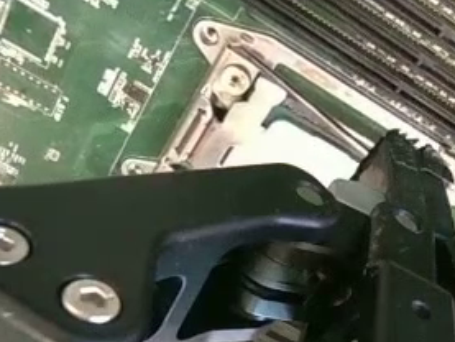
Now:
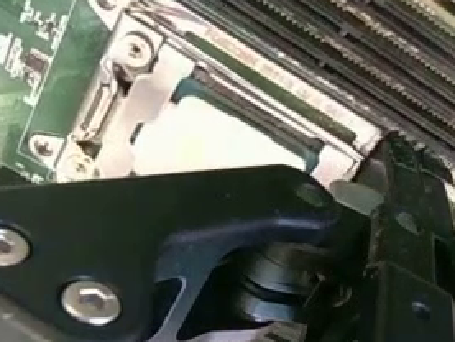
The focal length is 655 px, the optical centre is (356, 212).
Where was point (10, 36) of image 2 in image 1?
[117, 71]
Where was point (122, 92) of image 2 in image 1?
[216, 119]
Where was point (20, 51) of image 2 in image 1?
[124, 83]
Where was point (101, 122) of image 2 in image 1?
[194, 146]
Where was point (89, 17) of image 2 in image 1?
[191, 52]
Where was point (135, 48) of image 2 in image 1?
[234, 78]
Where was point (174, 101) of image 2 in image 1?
[265, 125]
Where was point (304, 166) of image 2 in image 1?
hidden
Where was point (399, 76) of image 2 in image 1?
out of view
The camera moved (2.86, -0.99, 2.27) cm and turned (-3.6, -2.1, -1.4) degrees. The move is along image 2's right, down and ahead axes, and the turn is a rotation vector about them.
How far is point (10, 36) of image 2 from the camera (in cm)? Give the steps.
Same point in image 1: (117, 71)
Lens distortion: small
With the camera's turn undone = (117, 71) rotated by (3.6, 2.1, 1.4) degrees = (144, 24)
Shift in x = 144 − 10 = 134 px
Pixels from centre = 144 − 356 = -212 px
Depth = (focal length × move right − pixels from centre × move ahead) ÷ shift = (655 × 2.86 − (-212) × 2.27) ÷ 134 = (1873.3 − (-481.24)) ÷ 134 = 2354.54 ÷ 134 = 17.6 cm
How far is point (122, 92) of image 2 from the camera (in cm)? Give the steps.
Same point in image 1: (216, 119)
Lens distortion: small
With the camera's turn undone = (216, 119) rotated by (3.6, 2.1, 1.4) degrees = (242, 74)
Shift in x = 242 − 122 = 120 px
Pixels from centre = 242 − 356 = -114 px
Depth = (focal length × move right − pixels from centre × move ahead) ÷ shift = (655 × 2.86 − (-114) × 2.27) ÷ 120 = (1873.3 − (-258.78)) ÷ 120 = 2132.08 ÷ 120 = 17.8 cm
